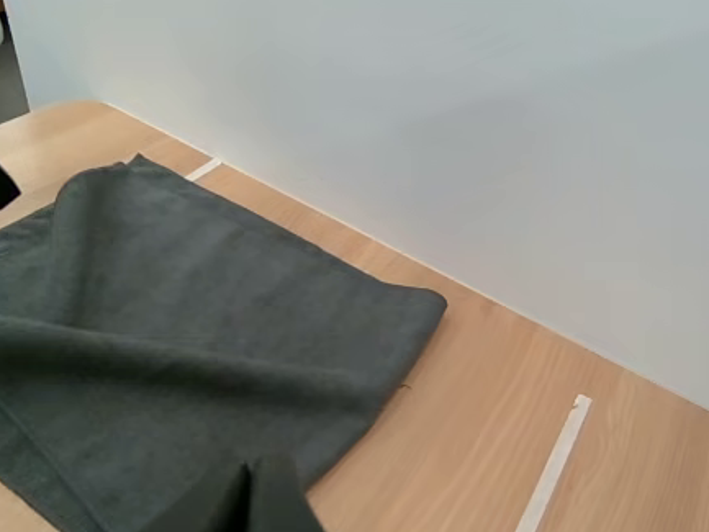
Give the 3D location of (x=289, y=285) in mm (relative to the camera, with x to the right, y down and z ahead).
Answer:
(-59, 18, 571)

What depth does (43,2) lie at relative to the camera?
0.734 meters

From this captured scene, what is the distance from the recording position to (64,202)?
609mm

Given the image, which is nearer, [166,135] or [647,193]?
[647,193]

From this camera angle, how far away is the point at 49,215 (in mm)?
592

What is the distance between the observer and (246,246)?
60.4 cm

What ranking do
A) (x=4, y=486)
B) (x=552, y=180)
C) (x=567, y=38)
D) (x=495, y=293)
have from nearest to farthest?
(x=4, y=486) < (x=567, y=38) < (x=552, y=180) < (x=495, y=293)

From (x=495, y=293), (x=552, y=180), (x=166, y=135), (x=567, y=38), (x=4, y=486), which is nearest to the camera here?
(x=4, y=486)

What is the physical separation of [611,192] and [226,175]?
1.278 feet

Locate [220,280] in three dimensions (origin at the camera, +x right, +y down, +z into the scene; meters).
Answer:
(-0.120, 0.014, 0.561)

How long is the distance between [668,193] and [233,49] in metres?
0.409

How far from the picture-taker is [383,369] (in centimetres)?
51.4

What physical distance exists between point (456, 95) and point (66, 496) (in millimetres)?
413

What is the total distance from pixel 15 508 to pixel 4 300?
0.625ft

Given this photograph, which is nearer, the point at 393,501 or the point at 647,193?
the point at 393,501

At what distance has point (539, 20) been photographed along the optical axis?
0.463 meters

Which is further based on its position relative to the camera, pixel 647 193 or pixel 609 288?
pixel 609 288

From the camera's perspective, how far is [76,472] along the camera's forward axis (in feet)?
1.318

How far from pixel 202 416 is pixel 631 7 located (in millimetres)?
402

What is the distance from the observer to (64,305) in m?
0.511

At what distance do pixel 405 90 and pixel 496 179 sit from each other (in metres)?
0.107

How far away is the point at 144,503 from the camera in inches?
15.45

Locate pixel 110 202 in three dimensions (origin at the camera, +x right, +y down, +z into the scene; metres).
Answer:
(-0.240, -0.063, 0.620)
